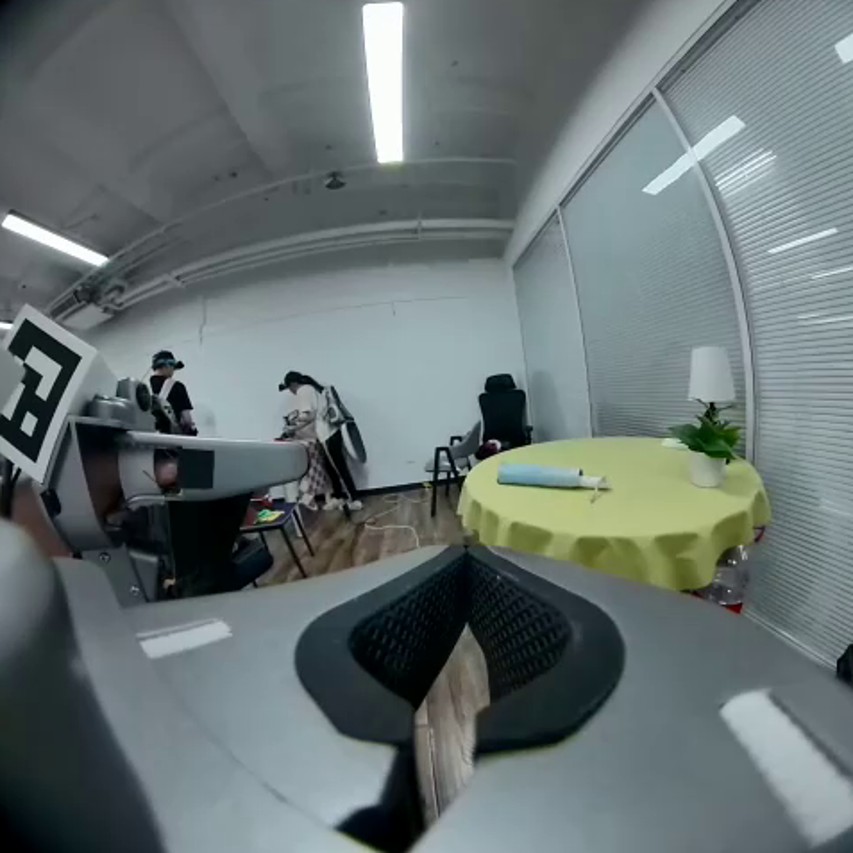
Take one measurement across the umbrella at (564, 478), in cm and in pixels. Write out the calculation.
True size ≈ 31.8 cm
Edges: (497, 473), (604, 481)
Apparent size = √((604 − 497)² + (481 − 473)²) = 107 px
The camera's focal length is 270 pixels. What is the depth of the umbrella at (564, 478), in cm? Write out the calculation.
Depth = focal length × true size ÷ apparent size = 270 × 31.8 ÷ 107 = 80.2 cm
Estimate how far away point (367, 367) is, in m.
2.89
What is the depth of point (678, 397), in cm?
108.6
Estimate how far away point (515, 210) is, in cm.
247.4
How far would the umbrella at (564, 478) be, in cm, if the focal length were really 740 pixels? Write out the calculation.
Depth = focal length × true size ÷ apparent size = 740 × 31.8 ÷ 107 = 219.9 cm
